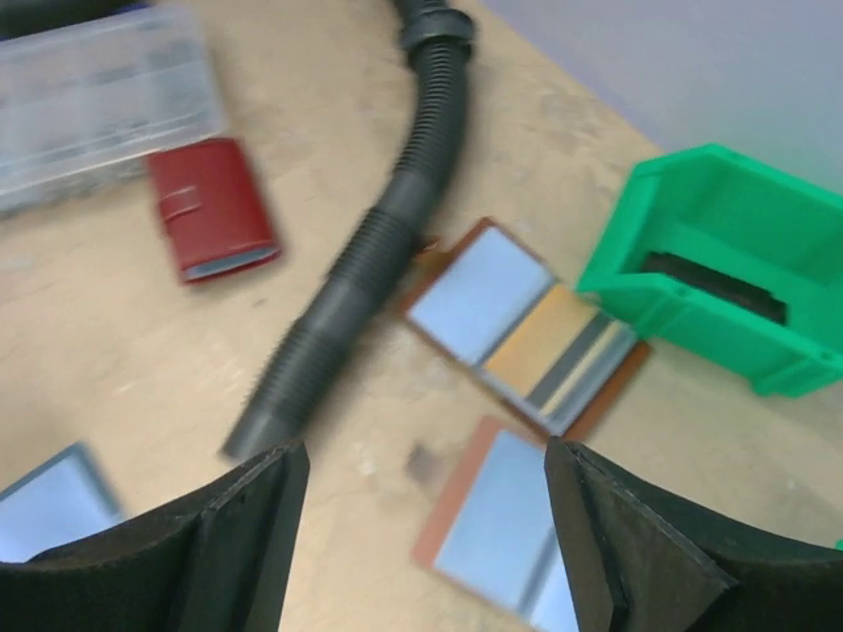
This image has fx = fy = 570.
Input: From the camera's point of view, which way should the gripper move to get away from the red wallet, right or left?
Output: Right
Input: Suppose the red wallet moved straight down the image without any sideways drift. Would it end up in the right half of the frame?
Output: No
